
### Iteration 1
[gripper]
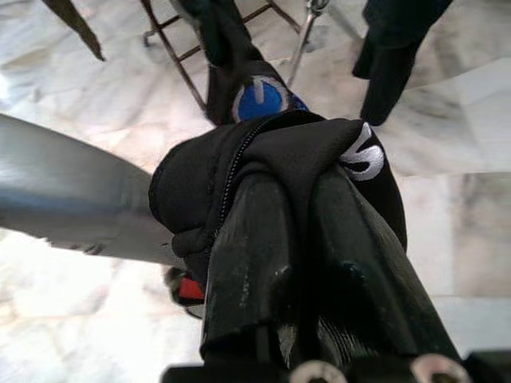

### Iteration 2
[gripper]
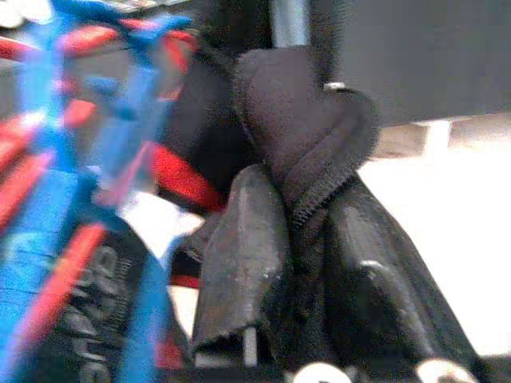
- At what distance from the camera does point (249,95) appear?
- about 8.1cm
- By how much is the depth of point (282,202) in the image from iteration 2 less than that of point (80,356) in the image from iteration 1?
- 72.6cm
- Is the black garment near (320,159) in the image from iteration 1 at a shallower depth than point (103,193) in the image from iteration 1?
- yes
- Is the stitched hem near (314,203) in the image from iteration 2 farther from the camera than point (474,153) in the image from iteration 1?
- no
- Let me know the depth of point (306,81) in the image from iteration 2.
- about 7.8cm
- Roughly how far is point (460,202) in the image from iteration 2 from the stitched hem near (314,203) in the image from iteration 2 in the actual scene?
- about 91.1cm
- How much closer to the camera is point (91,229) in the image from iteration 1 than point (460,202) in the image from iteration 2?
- 55.3cm
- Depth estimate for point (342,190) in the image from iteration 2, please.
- about 6.5cm
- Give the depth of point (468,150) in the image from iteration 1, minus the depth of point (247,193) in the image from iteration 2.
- 74.9cm
